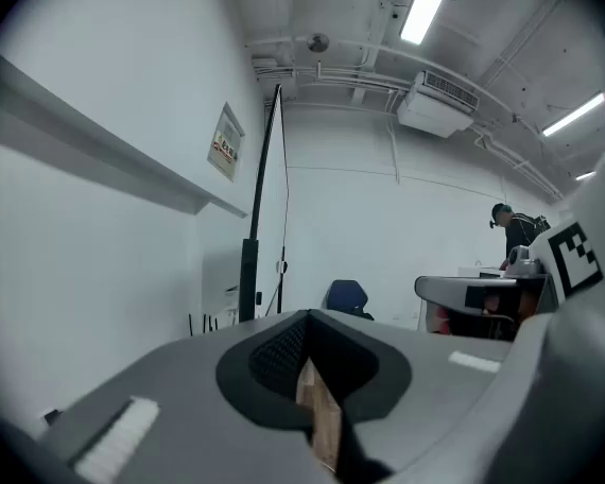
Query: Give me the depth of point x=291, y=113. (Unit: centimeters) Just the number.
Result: 181.2
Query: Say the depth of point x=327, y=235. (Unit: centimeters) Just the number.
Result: 181.0
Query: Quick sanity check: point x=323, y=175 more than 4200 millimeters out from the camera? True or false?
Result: False
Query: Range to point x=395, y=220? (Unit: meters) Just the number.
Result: 1.800
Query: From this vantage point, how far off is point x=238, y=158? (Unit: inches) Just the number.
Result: 54.3
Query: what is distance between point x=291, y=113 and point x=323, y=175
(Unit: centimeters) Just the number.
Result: 104.3
